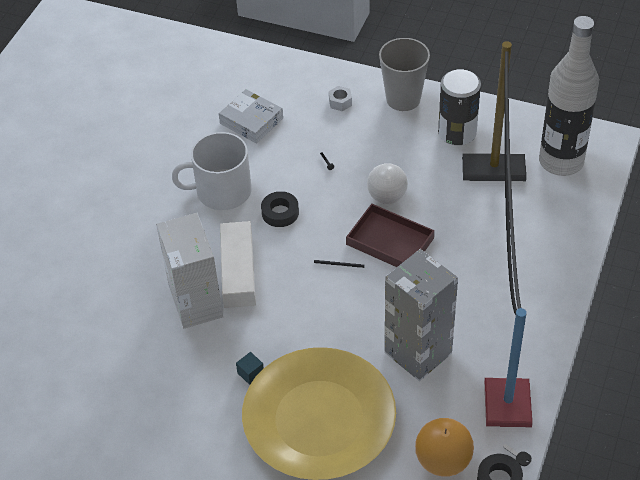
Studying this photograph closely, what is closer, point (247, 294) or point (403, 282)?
point (403, 282)

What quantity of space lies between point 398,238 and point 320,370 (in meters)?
0.284

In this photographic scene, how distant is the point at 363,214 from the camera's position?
207.3cm

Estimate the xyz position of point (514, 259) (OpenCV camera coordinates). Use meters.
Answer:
(0.271, 0.027, 1.784)

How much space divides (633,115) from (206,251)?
1842mm

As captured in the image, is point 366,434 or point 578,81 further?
point 578,81

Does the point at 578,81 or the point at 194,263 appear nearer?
the point at 194,263

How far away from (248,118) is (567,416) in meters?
1.071

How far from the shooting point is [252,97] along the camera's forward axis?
2.244m

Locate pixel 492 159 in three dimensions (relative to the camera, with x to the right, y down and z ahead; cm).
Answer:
(28.6, -13.3, 212.4)

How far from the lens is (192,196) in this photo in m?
2.137

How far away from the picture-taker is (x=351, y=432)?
183.4 centimetres

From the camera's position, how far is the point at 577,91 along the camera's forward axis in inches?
78.44

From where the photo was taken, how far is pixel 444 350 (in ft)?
6.201

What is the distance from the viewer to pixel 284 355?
1900 mm

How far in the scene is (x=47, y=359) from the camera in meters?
1.937

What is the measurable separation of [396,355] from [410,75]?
526 mm
